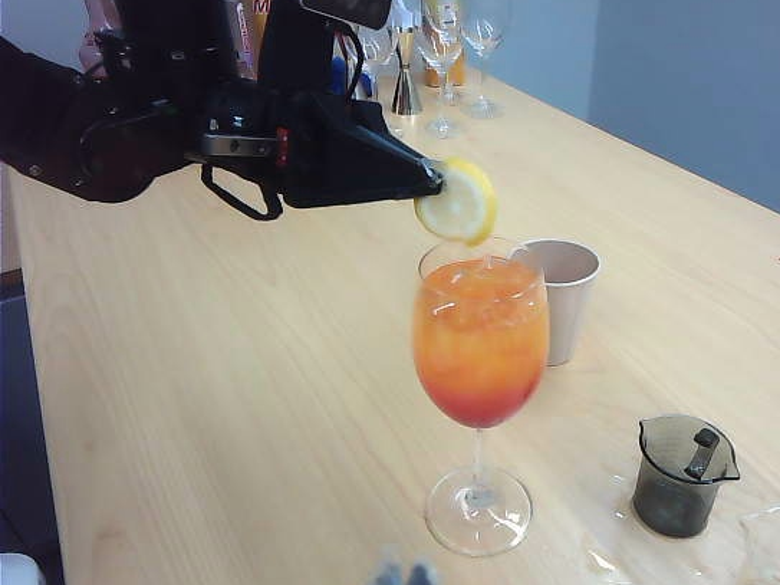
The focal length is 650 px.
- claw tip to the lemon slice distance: 10.6 in
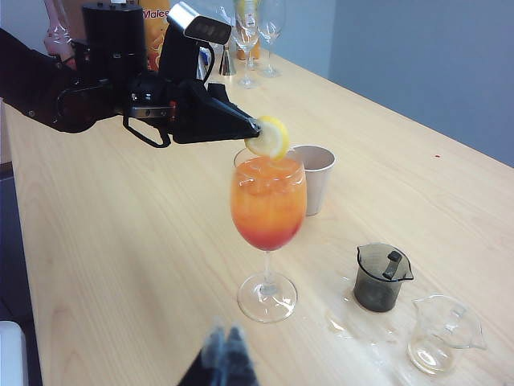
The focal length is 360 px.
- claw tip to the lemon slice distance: 10.5 in
